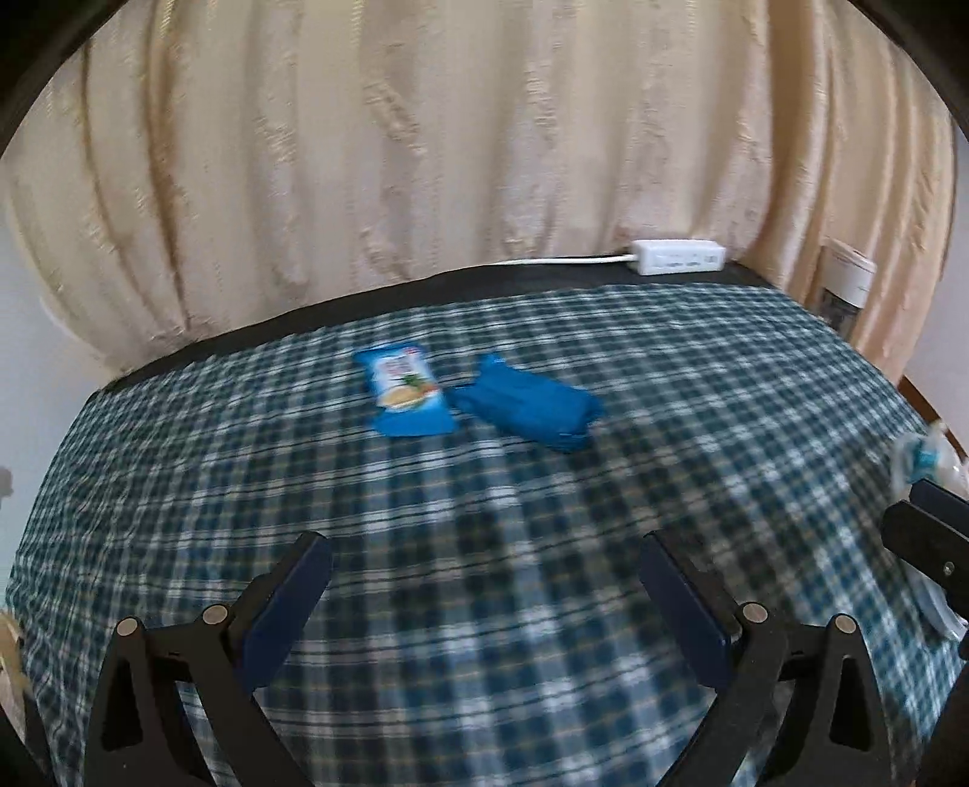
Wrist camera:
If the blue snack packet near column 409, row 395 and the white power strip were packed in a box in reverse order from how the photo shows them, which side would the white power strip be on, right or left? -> Left.
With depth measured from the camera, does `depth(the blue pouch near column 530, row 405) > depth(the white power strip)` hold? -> No.
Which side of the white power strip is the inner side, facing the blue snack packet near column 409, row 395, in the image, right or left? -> Left.
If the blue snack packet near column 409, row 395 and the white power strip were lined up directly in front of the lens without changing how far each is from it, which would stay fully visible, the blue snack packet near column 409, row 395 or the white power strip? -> The blue snack packet.
